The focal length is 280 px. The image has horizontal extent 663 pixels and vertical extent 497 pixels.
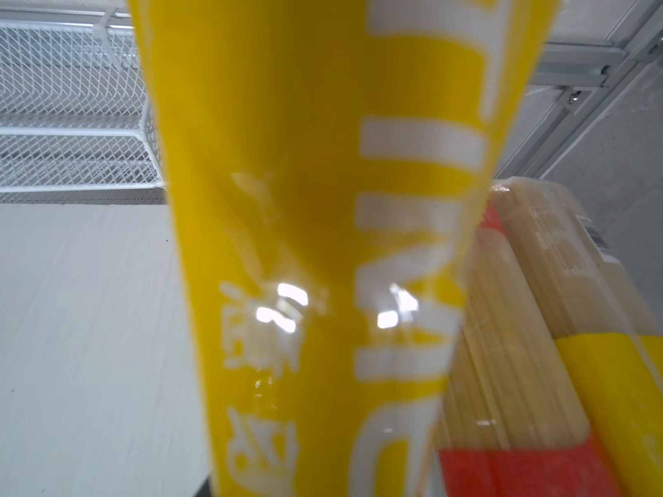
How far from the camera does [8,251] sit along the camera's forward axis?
172 millimetres

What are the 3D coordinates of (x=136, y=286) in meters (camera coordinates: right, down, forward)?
(-0.130, 0.024, 0.174)

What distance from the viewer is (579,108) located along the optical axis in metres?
0.33

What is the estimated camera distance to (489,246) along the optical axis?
0.18 m

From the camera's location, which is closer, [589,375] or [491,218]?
[589,375]

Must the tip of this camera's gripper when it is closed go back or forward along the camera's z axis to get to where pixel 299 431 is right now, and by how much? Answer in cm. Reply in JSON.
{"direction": "back", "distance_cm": 1.8}

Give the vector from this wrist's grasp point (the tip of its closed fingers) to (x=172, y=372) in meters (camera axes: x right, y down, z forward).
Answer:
(-0.081, 0.016, 0.057)

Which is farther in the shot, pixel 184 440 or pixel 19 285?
pixel 19 285

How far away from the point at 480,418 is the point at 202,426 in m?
0.14

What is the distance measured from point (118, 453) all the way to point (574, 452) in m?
0.21

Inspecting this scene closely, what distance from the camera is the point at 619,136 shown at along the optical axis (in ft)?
1.08

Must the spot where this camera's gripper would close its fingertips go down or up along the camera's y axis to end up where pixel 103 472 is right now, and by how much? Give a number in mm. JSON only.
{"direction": "down", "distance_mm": 50}

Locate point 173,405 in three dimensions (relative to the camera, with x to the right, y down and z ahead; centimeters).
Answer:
(-8.6, 7.9, 14.3)

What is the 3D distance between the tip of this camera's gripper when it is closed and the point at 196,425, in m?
0.09

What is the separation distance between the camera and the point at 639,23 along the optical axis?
28.4cm

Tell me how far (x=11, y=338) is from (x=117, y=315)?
5.6cm

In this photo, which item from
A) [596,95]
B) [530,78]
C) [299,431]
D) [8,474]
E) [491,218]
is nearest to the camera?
[299,431]

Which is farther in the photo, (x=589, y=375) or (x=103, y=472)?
(x=589, y=375)

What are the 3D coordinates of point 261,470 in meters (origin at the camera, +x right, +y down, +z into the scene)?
(-0.020, 0.058, 0.076)

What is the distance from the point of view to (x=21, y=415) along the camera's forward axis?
0.422 ft

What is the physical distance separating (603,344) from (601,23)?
30.1cm

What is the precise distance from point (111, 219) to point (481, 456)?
26.8 cm

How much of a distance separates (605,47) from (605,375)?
0.30 metres

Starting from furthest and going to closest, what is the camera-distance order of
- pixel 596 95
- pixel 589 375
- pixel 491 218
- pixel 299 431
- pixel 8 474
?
pixel 596 95 > pixel 491 218 > pixel 589 375 > pixel 8 474 > pixel 299 431

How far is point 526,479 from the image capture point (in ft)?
0.41

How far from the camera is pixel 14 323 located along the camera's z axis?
0.491 ft

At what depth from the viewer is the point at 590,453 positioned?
5.30 inches
